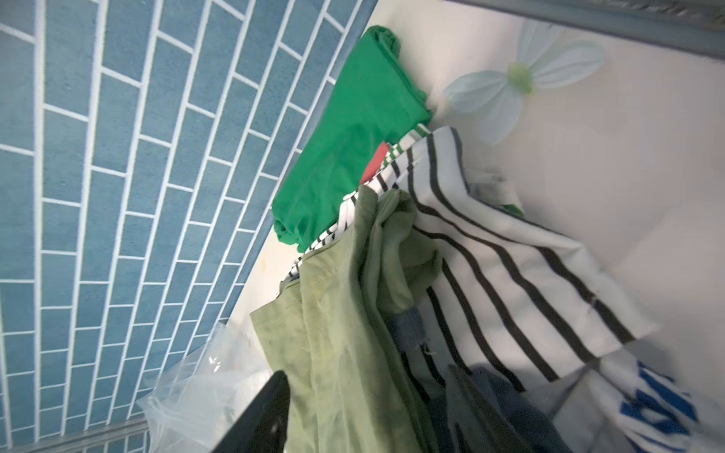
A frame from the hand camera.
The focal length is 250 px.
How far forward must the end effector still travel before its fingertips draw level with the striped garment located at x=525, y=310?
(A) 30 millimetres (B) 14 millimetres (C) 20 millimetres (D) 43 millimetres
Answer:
D
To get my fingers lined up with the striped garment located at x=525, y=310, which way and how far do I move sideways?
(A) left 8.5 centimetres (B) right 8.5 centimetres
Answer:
B
